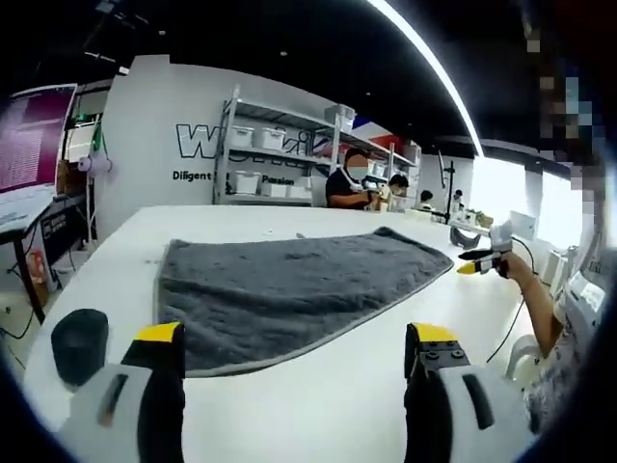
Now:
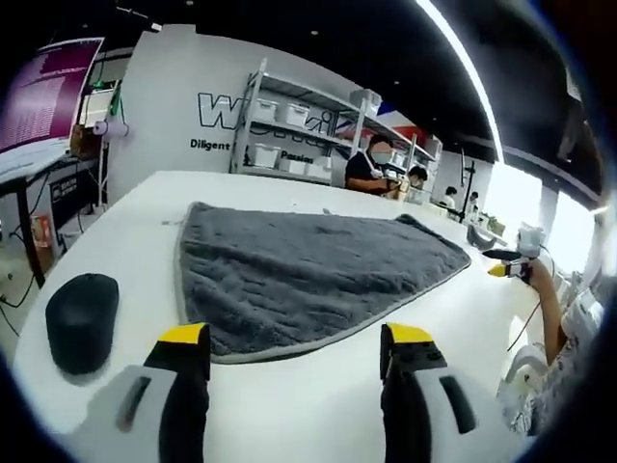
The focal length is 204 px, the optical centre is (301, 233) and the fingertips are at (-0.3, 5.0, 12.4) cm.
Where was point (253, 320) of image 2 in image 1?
[213, 344]
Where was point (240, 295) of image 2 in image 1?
[206, 323]
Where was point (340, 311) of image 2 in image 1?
[293, 332]
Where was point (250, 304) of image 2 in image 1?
[214, 330]
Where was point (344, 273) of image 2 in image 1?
[303, 297]
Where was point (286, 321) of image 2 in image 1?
[243, 343]
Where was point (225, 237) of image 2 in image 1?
[197, 272]
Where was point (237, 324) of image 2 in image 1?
[202, 347]
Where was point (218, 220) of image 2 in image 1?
[193, 256]
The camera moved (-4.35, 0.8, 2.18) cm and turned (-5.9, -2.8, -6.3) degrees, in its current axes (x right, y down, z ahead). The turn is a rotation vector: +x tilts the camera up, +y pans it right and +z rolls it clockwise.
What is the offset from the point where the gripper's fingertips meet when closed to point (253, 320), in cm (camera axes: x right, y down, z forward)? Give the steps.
Match in image 1: (213, 344)
Lens distortion: too large to triangulate
Estimated depth ≈ 13.9 cm
Right of the camera ≈ -3.6 cm
Down from the camera ≈ 6.5 cm
Offset = (right, down, depth) − fingertips = (-3.6, 6.5, 13.9) − (-0.3, 5.0, 12.4) = (-3.3, 1.5, 1.5) cm
Would the fingertips close on that exact spot? maybe
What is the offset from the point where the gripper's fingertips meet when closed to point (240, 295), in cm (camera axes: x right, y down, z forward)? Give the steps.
Match in image 1: (206, 323)
Lens distortion: too large to triangulate
Estimated depth ≈ 16.7 cm
Right of the camera ≈ -5.3 cm
Down from the camera ≈ 5.5 cm
Offset = (right, down, depth) − fingertips = (-5.3, 5.5, 16.7) − (-0.3, 5.0, 12.4) = (-5.0, 0.5, 4.3) cm
Would the fingertips close on that exact spot? no
